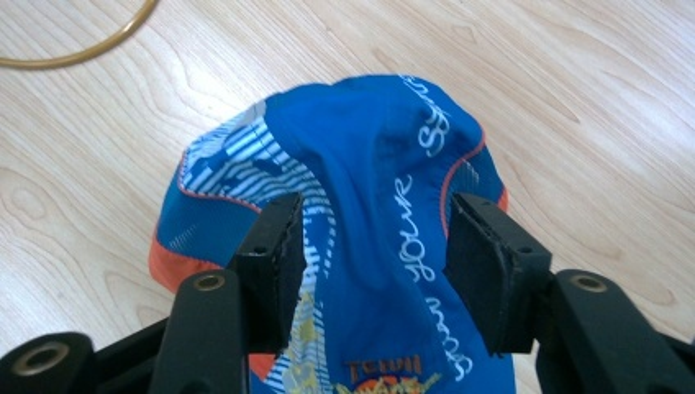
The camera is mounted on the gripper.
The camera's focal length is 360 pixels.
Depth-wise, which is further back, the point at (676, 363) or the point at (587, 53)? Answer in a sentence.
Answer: Comparing the point at (676, 363) with the point at (587, 53), the object at greater depth is the point at (587, 53).
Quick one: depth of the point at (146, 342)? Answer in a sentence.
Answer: Measured from the camera, the point at (146, 342) is 64 mm away.
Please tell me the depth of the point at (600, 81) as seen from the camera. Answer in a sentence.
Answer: The camera sees the point at (600, 81) at a depth of 256 mm.
